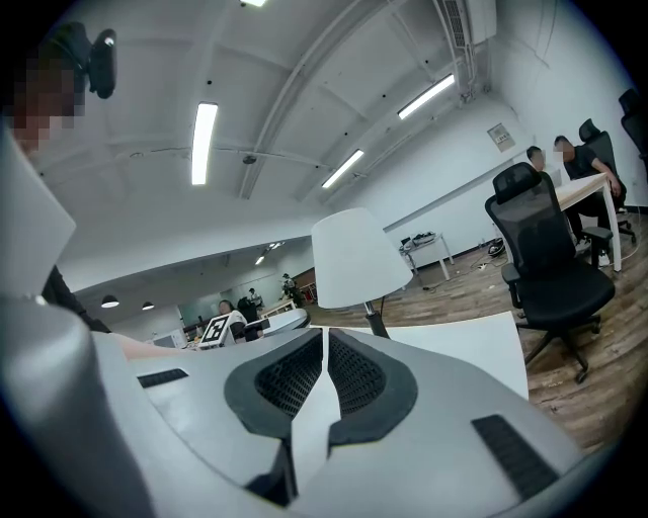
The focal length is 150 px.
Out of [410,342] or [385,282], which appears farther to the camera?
[410,342]

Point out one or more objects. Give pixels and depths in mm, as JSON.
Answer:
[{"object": "easily dented shade", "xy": [356, 257], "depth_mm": 256}]

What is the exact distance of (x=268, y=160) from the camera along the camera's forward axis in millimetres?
2725

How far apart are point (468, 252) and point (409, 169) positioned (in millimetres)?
2428

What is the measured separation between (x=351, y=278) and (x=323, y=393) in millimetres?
307

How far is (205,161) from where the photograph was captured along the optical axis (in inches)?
56.31

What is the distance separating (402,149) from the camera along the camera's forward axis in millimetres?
3139

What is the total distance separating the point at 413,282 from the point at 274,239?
3.340 meters

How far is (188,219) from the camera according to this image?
2489 mm

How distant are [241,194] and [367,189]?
3327 millimetres

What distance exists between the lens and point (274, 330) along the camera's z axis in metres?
0.209

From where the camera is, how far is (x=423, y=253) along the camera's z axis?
11.336ft

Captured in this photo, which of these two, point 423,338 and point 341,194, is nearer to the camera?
point 423,338

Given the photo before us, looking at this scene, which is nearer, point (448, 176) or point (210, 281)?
point (448, 176)

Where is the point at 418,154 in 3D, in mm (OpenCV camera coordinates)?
(2206, -2399, 2943)

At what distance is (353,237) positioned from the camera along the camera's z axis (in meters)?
0.272

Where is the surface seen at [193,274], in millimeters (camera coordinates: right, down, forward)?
(-4832, 727, 4587)

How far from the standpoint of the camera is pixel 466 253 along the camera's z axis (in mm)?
2813
